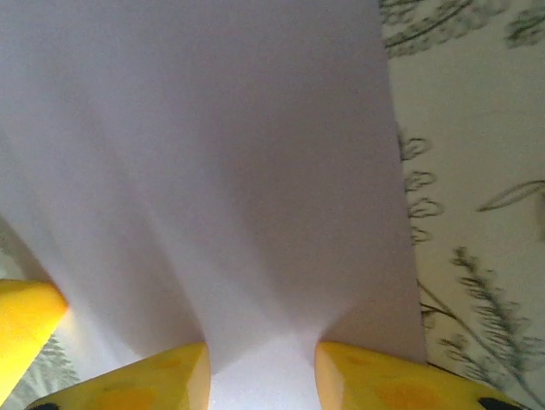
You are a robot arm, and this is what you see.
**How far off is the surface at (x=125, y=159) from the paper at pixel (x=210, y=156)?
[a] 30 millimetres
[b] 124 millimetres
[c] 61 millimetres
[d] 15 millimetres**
a

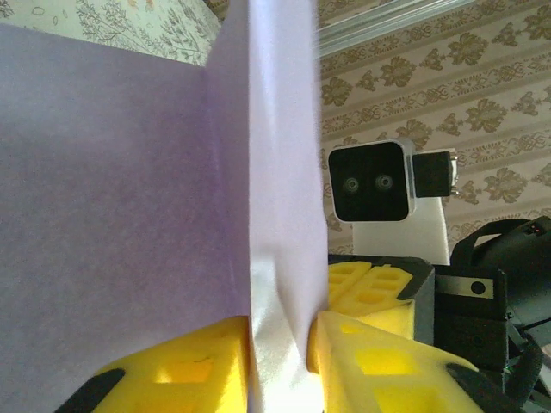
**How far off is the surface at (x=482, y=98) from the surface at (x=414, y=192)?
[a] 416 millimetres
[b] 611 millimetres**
b

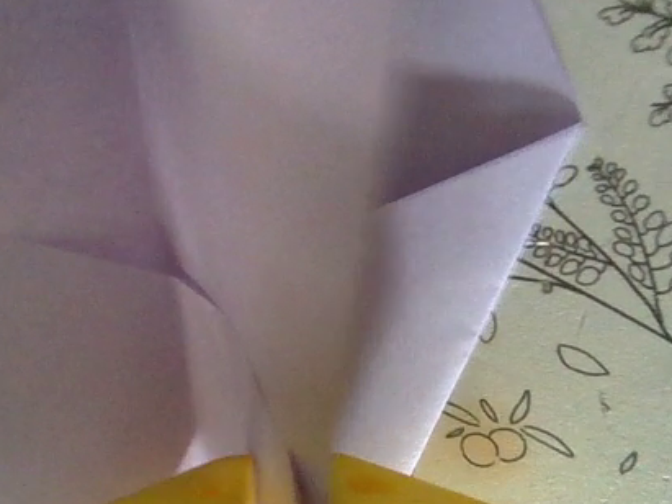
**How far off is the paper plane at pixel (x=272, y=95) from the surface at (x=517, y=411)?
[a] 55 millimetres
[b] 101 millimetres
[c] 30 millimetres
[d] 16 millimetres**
a

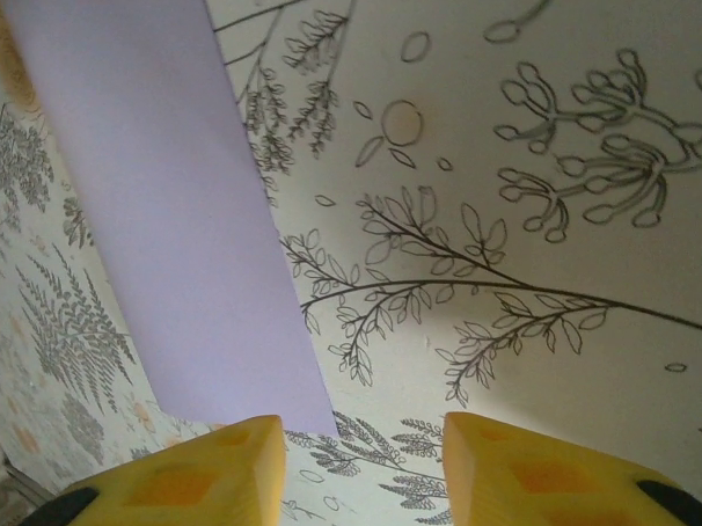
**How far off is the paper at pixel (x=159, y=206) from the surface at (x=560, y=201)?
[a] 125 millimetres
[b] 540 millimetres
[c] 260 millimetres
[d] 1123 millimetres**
a

